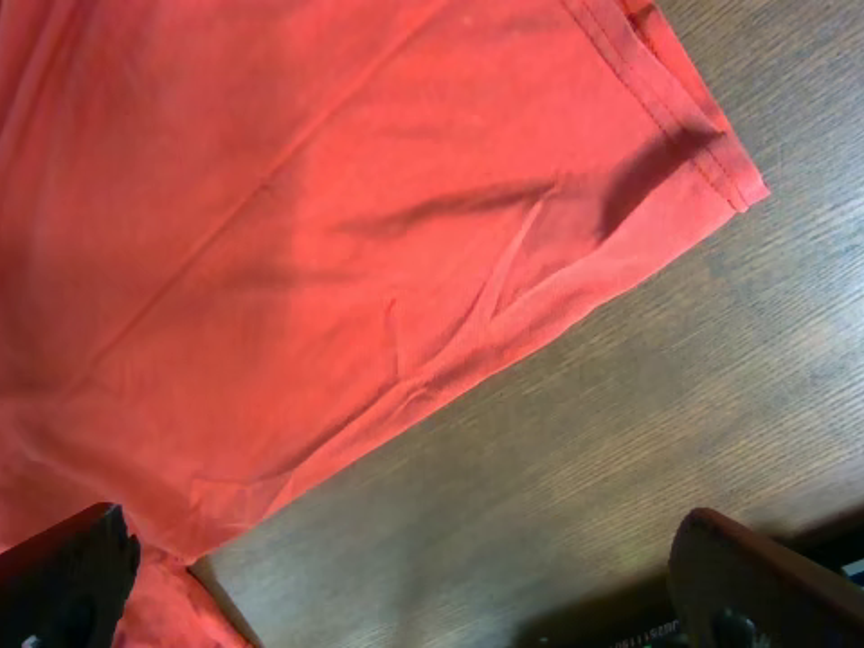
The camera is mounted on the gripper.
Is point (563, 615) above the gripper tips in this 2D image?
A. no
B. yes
A. no
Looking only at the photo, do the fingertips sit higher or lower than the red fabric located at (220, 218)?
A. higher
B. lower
B. lower
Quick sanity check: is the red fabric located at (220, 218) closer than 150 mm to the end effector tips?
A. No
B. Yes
A. No
